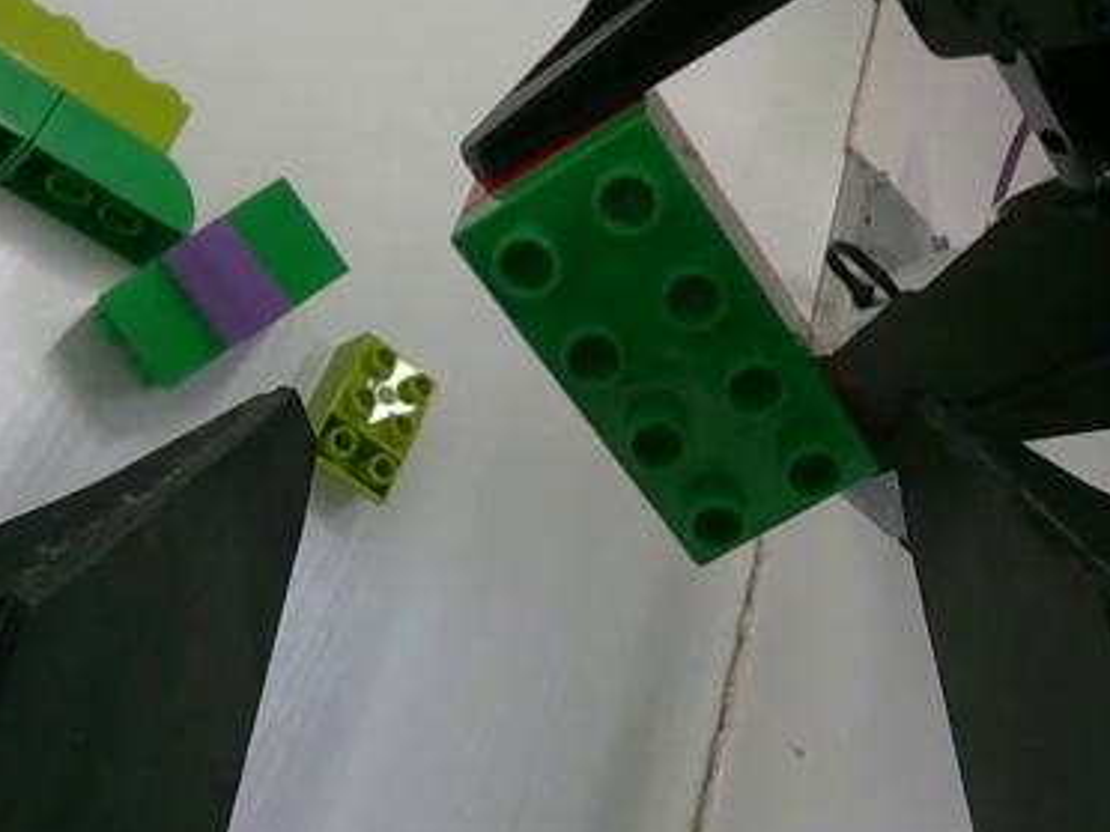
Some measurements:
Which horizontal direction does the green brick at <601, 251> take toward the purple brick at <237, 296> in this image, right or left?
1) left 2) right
1
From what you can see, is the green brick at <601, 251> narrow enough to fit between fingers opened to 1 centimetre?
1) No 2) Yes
1
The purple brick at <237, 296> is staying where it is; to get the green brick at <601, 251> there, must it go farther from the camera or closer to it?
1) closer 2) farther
2
